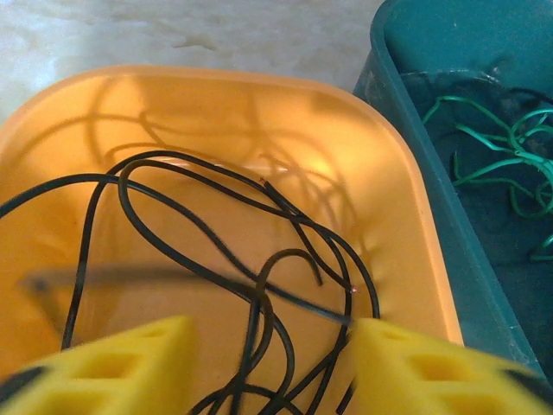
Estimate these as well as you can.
more remote of the orange plastic tray at (423,251) and the spot at (326,264): the spot at (326,264)
Euclidean distance the spot at (41,365) to the orange plastic tray at (423,251): 125 mm
the spot at (531,210) vs the spot at (290,78) depth delta: 72 mm
nearer to lens (the spot at (521,114) / the spot at (41,365)): the spot at (41,365)
